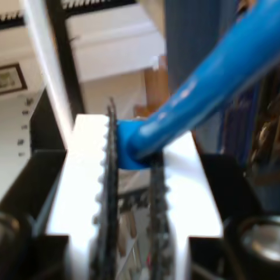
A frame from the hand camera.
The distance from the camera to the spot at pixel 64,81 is 33.8 cm.
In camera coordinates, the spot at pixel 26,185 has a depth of 8.2 cm.
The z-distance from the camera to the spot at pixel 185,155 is 9.5 cm.
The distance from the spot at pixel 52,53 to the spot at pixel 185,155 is 26.0 cm.
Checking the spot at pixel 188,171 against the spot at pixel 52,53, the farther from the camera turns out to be the spot at pixel 52,53.
